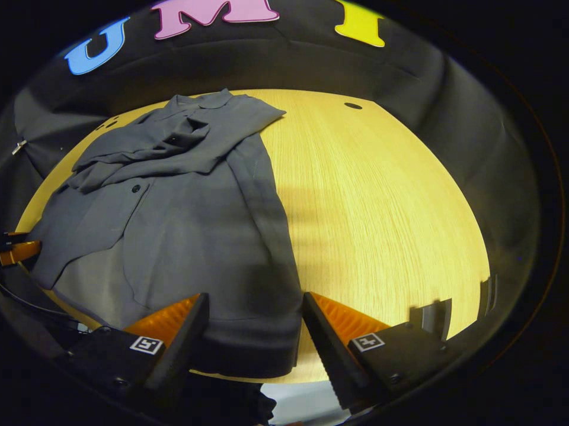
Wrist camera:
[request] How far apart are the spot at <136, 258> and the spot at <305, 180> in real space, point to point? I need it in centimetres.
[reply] It comes to 22.4 centimetres.
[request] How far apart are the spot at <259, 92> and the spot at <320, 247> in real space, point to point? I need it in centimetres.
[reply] It comes to 60.1 centimetres.
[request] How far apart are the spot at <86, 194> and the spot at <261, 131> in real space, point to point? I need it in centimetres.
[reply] It comes to 35.4 centimetres.
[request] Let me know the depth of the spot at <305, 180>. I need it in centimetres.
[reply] Close to 23.8 centimetres.
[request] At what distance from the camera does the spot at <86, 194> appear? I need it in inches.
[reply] About 7.8 inches from the camera.
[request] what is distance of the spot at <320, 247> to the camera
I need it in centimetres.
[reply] That's 18.0 centimetres.
